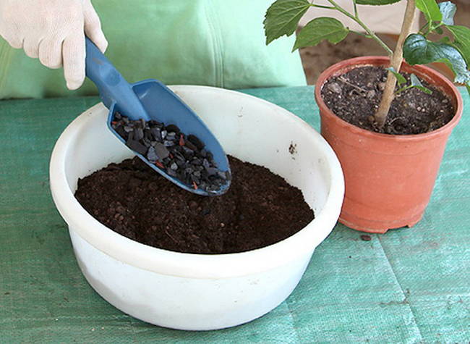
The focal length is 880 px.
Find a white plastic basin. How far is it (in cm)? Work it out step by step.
Location: (199, 273)
Opposite edges: (74, 249), (343, 179)
Size in pixels = sqrt((343 - 74)**2 + (249 - 179)**2) = 278 px
Actual size ~ 24.7 cm
Distance from the camera = focal length * actual size / size in pixels = 880 * 24.7 / 278 = 78.2 cm
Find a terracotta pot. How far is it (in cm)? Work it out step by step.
Location: (386, 158)
Opposite edges: (383, 56), (385, 232)
Size in pixels = sqrt((385 - 383)**2 + (232 - 56)**2) = 176 px
Actual size ~ 17.3 cm
Distance from the camera = focal length * actual size / size in pixels = 880 * 17.3 / 176 = 86.5 cm
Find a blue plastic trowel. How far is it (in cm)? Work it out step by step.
Location: (158, 111)
Opposite edges: (86, 51), (229, 182)
Size in pixels = sqrt((229 - 86)**2 + (182 - 51)**2) = 194 px
Actual size ~ 19.4 cm
Distance from the camera = focal length * actual size / size in pixels = 880 * 19.4 / 194 = 88.0 cm
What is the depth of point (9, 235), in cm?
86.4
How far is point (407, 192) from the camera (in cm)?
87.7
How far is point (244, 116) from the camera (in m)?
0.90
